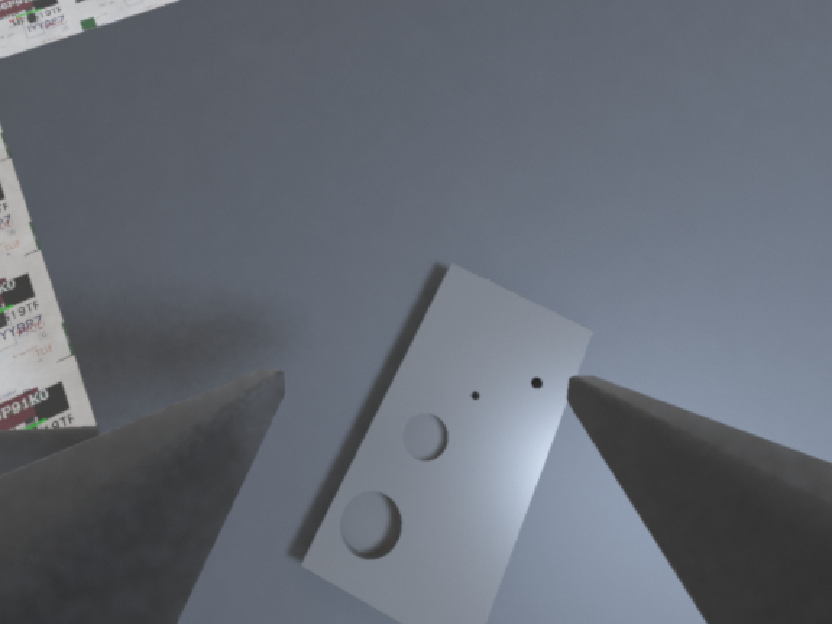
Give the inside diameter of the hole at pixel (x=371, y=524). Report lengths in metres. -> Roughly 0.034m.
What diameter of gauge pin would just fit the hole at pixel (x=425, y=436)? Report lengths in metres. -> Roughly 0.027m.
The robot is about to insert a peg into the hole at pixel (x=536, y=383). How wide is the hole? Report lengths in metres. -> Roughly 0.007m.
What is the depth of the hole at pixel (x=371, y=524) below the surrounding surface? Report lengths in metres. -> Roughly 0.009m.
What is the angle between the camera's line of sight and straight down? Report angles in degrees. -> Roughly 14°.
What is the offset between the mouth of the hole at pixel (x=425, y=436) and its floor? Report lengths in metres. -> Roughly 0.005m.
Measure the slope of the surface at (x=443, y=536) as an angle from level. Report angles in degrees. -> Roughly 0°.
